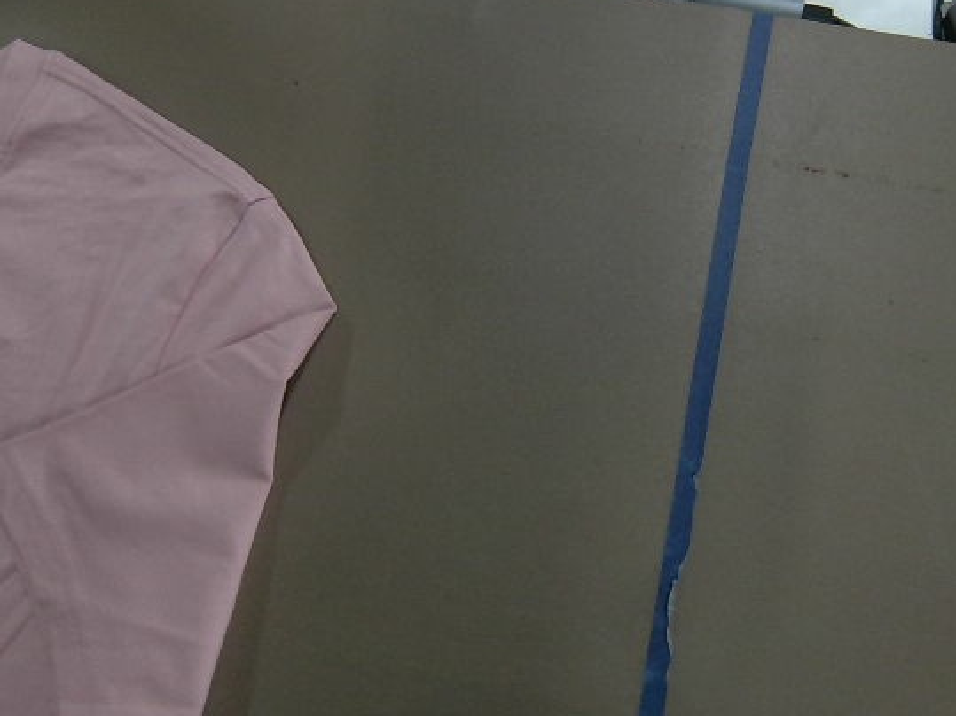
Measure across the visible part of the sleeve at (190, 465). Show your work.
True span ~ 9.9 cm
Opposite edges: (57, 421), (266, 490)
Span in pixels = sqrt((266 - 57)**2 + (490 - 421)**2) = 220 px
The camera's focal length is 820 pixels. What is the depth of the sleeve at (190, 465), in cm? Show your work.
Depth = focal length * true span / span in pixels = 820 * 9.9 / 220 = 36.9 cm
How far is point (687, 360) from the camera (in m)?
0.358
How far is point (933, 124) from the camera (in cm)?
38.7
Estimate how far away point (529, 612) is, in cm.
33.1
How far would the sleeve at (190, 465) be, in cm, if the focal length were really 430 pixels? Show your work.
Depth = focal length * true span / span in pixels = 430 * 9.9 / 220 = 19.4 cm
